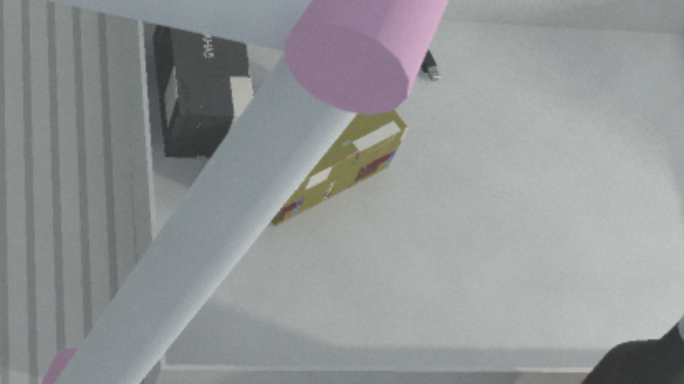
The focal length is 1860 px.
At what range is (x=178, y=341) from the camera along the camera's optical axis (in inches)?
60.17

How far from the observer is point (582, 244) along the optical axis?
167.6cm

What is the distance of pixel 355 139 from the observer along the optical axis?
158.7 cm

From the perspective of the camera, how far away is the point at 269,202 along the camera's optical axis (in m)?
0.987

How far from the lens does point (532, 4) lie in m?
1.756

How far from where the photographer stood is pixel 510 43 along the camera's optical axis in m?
1.771

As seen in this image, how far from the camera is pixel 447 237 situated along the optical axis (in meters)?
1.644

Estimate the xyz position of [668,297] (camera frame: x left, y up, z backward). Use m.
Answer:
(-0.293, -0.094, -1.671)

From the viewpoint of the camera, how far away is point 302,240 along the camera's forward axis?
1.606 meters

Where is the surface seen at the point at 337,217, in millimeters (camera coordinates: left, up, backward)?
(4, -22, -1626)

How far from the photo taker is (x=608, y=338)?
163.3 cm
